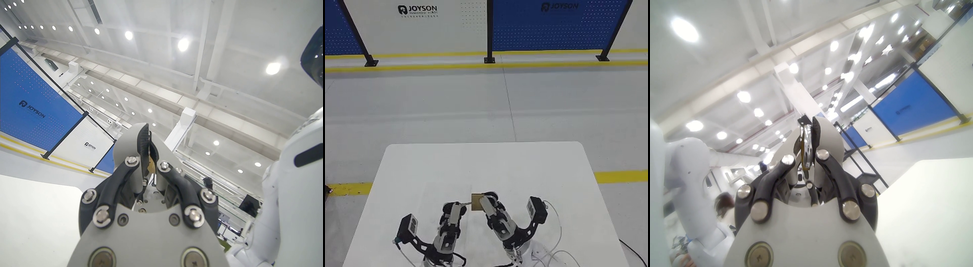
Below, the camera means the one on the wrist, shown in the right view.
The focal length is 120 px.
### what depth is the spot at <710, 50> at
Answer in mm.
3045 mm.

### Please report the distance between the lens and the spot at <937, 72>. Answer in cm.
153.6 cm.

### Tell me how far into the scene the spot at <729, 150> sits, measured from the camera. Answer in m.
6.577 m.

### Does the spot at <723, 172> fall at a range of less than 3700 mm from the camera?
No.

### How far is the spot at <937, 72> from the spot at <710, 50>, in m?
4.857 m.

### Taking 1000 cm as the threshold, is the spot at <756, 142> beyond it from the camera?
No.

